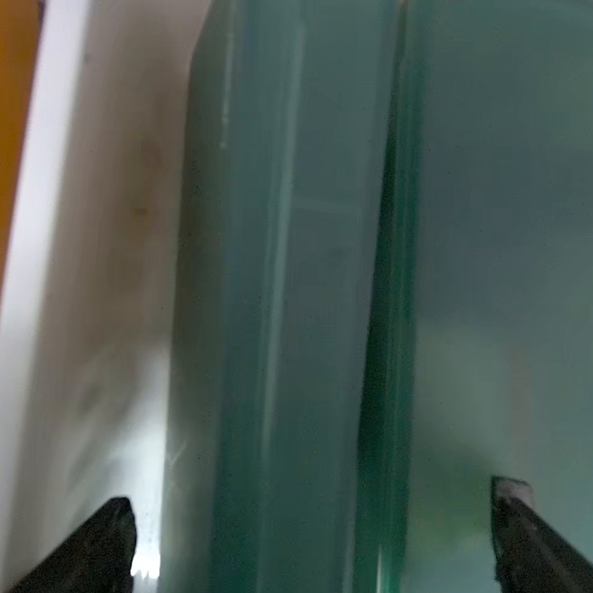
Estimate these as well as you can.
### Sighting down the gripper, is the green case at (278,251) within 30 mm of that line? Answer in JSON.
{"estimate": false}

